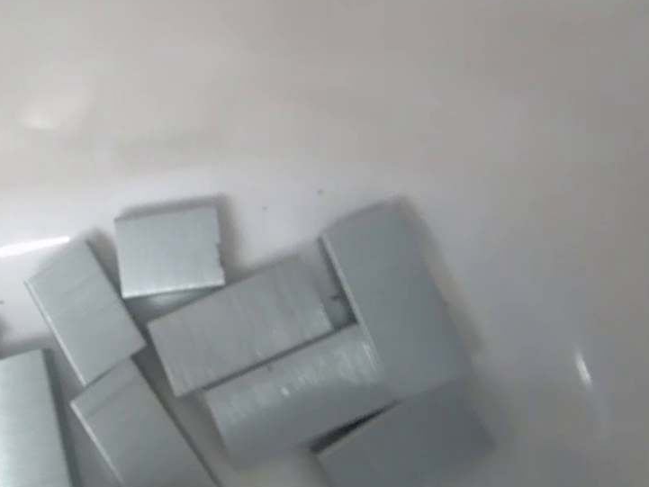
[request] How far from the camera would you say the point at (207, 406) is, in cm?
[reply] 10.0 cm
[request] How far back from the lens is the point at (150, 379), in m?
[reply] 0.098 m
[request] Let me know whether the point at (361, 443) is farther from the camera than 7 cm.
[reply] yes
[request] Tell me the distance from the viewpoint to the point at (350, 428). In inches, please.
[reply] 4.0 in
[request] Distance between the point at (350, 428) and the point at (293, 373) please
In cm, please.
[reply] 1.2 cm
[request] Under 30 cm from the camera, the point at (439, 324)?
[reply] yes
